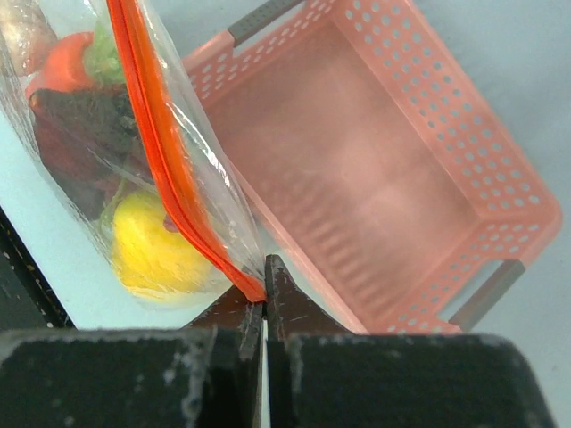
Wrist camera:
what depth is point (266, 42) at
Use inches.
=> ~13.8in
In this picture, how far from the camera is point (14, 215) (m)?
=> ~0.303m
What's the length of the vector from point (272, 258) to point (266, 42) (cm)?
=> ~27.7cm
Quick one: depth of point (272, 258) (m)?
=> ~0.135m
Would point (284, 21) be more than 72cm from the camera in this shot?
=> nope
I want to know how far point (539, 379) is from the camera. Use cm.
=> ~41.8cm
